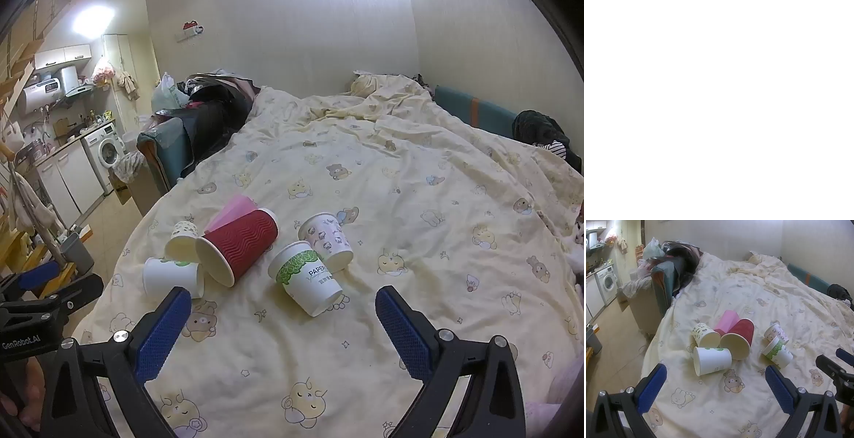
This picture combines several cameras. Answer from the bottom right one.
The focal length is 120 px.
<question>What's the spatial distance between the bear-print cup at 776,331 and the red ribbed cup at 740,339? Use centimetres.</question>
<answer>15.3 cm</answer>
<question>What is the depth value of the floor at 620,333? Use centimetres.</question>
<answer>100.9 cm</answer>
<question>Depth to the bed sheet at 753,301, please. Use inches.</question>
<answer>22.5 in</answer>
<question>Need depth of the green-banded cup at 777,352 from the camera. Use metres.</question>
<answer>0.283 m</answer>
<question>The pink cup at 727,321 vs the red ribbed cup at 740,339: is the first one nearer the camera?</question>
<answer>no</answer>
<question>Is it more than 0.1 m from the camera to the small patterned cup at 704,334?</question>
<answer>yes</answer>
